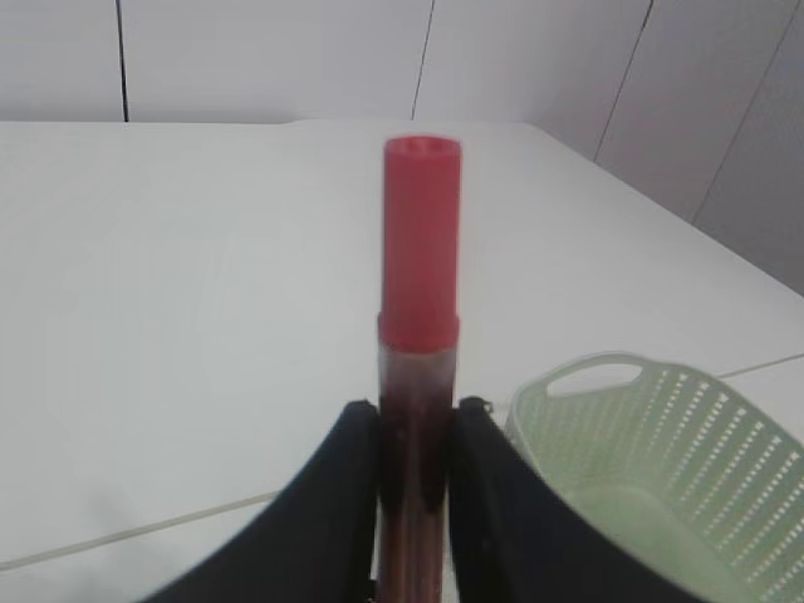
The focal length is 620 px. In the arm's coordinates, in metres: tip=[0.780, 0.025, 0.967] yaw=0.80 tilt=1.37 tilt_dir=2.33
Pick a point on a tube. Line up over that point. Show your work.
Tube: at (421, 251)
Going straight down, the gripper lands at: (414, 443)
Offset right in the picture: about -0.009 m
Offset up in the picture: about -0.001 m
Picture right, in the arm's axes = (cos(yaw), sin(yaw)) = (cos(0.80), sin(0.80)) = (0.697, 0.717)
Picture up, in the arm's axes = (-sin(yaw), cos(yaw)) = (-0.717, 0.697)
Move = offset right * picture right + offset up * picture up = -0.009 * (0.697, 0.717) + (-0.001) * (-0.717, 0.697) = (-0.006, -0.007) m
Target = tip + move = (0.780, 0.025) + (-0.006, -0.007) = (0.774, 0.018) m
Length of the move = sqrt((-0.006)^2 + (-0.007)^2) = 0.009 m
Lined up already (within 0.02 m)? 0.009 < 0.02, so yes
